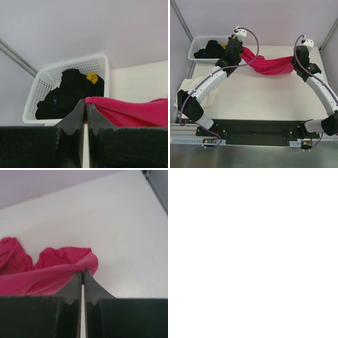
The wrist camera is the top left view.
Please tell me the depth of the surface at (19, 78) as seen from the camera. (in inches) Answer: Around 24 inches
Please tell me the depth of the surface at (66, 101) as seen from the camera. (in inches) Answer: Around 21 inches
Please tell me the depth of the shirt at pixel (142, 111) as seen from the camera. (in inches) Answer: Around 7 inches
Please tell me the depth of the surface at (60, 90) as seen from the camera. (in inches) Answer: Around 24 inches
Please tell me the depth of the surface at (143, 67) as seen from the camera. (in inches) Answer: Around 21 inches
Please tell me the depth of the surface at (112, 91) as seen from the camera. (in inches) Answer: Around 21 inches
